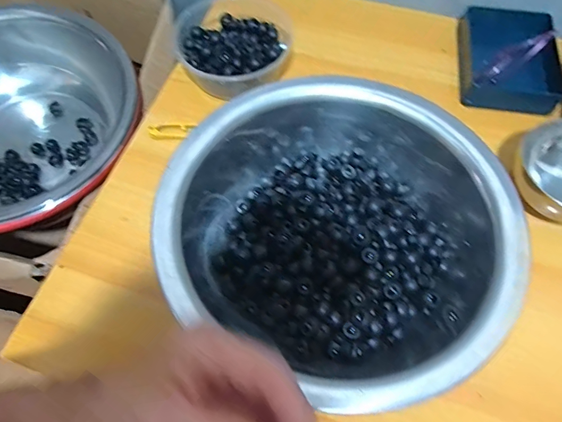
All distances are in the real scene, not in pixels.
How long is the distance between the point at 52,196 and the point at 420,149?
0.419m

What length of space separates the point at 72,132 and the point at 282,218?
15.70 inches

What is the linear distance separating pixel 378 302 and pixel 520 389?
14.5cm

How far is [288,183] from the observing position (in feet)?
1.373

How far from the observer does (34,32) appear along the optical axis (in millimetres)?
590

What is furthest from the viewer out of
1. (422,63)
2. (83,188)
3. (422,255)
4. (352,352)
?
(422,63)

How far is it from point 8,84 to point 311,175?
1.627ft

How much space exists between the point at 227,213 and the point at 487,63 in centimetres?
36.0

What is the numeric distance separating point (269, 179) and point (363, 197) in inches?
3.83

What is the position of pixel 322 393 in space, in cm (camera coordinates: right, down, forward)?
(2.7, 12.2, 27.0)

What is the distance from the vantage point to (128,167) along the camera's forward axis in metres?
0.464

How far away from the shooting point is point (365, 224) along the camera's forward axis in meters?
0.398

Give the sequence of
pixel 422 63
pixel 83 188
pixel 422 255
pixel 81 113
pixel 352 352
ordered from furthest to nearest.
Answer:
pixel 81 113
pixel 422 63
pixel 83 188
pixel 422 255
pixel 352 352

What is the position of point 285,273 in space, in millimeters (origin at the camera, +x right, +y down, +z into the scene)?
(3, 58, 374)

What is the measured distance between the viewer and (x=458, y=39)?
1.843 feet

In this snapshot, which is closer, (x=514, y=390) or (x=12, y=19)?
(x=514, y=390)

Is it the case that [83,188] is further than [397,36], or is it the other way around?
[397,36]

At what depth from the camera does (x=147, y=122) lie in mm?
489

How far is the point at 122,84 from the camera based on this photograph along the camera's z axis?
53.1cm

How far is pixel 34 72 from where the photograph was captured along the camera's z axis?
23.99 inches

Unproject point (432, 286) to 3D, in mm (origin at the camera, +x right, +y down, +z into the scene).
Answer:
(134, 68, 368)

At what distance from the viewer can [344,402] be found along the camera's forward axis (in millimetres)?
266

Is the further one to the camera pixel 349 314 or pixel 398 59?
pixel 398 59
